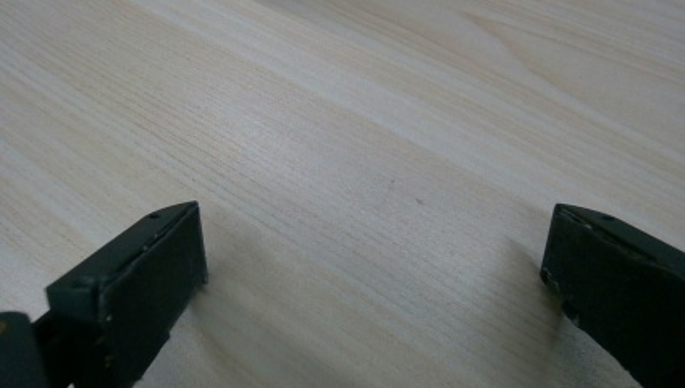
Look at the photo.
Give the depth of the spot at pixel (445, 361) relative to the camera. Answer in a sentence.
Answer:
In camera coordinates, the spot at pixel (445, 361) has a depth of 3.5 inches.
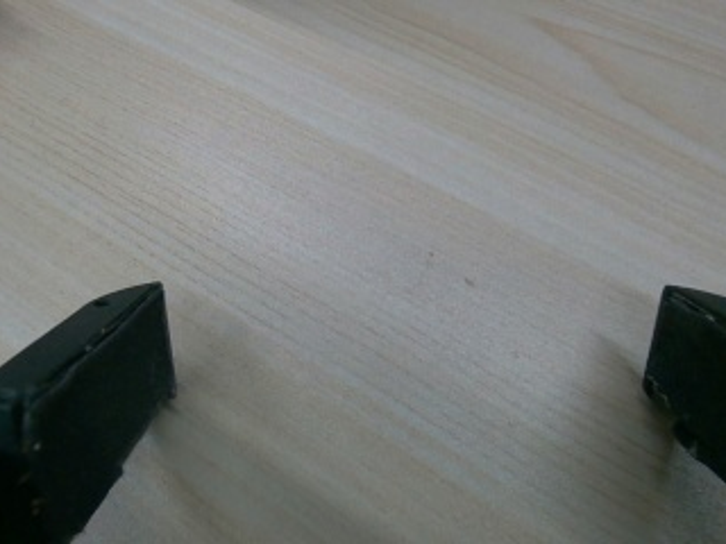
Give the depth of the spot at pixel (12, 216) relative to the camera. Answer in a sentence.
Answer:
In camera coordinates, the spot at pixel (12, 216) has a depth of 4.6 inches.
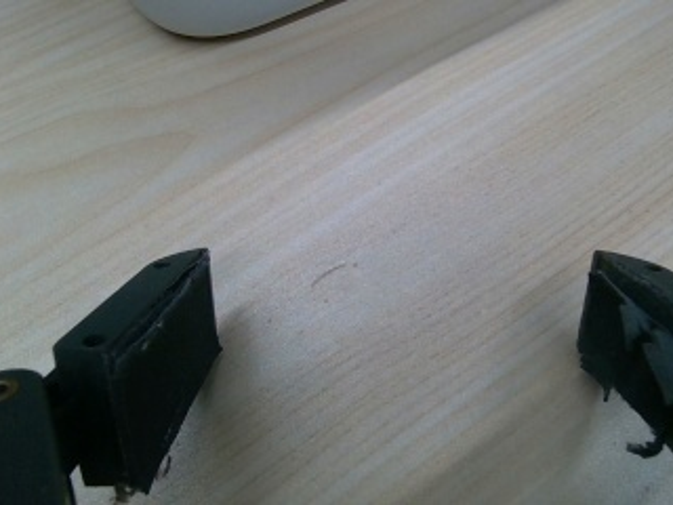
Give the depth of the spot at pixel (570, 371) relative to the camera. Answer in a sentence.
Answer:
In camera coordinates, the spot at pixel (570, 371) has a depth of 3.8 inches.
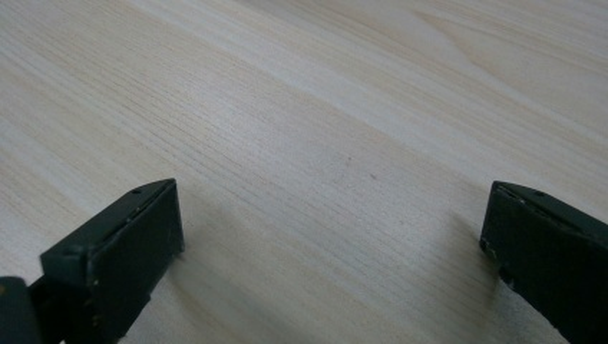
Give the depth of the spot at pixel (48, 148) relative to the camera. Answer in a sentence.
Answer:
In camera coordinates, the spot at pixel (48, 148) has a depth of 4.4 inches.
